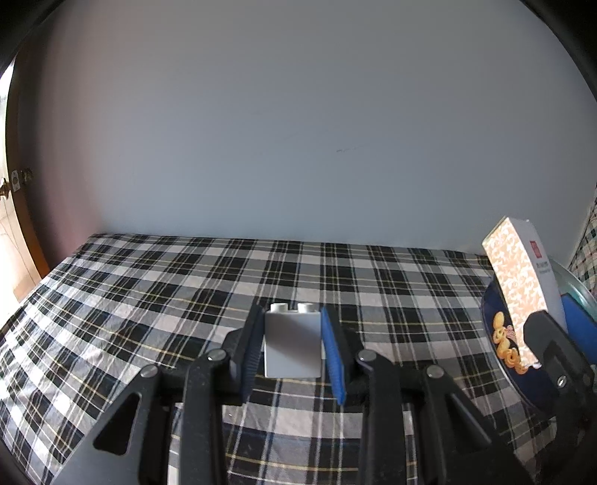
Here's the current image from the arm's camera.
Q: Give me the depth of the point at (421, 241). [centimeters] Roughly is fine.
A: Looks like 33 centimeters.
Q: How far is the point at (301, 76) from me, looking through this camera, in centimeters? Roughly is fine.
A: The camera is 23 centimeters from the point at (301, 76).
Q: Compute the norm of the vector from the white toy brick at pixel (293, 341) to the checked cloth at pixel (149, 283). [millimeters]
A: I get 229 millimeters.
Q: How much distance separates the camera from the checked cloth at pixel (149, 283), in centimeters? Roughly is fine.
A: It's roughly 25 centimeters from the lens.
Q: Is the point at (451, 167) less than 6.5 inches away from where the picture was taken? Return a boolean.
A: False
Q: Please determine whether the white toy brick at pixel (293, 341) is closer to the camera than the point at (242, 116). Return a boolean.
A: True
